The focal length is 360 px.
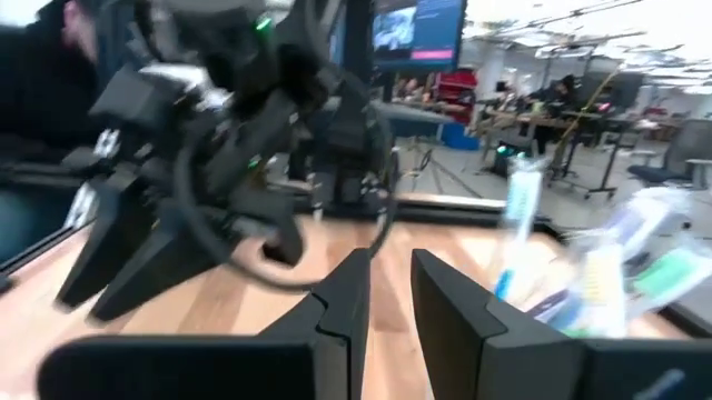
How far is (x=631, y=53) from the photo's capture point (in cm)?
487.2

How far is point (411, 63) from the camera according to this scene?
100.2cm

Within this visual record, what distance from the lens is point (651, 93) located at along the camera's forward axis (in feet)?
16.094

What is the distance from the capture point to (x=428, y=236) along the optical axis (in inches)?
22.85

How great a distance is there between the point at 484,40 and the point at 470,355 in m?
6.043

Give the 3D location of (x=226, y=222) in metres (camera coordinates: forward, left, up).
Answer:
(0.223, 0.080, -0.013)

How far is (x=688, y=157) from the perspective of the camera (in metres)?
3.562

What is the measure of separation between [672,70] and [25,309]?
6582 millimetres

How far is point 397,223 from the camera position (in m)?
0.617

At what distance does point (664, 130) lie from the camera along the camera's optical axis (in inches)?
189.07

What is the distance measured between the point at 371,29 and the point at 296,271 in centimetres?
34.9

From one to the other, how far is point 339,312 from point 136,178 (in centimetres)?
23.0

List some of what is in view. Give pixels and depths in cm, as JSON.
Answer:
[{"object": "station", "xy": [602, 267], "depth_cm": 18.5}]

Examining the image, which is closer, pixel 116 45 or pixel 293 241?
pixel 293 241

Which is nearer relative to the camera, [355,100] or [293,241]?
[293,241]

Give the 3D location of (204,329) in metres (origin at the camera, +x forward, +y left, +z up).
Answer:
(0.322, 0.135, -0.115)

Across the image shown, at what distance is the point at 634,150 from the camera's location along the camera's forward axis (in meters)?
4.973

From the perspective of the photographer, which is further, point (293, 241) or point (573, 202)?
point (573, 202)
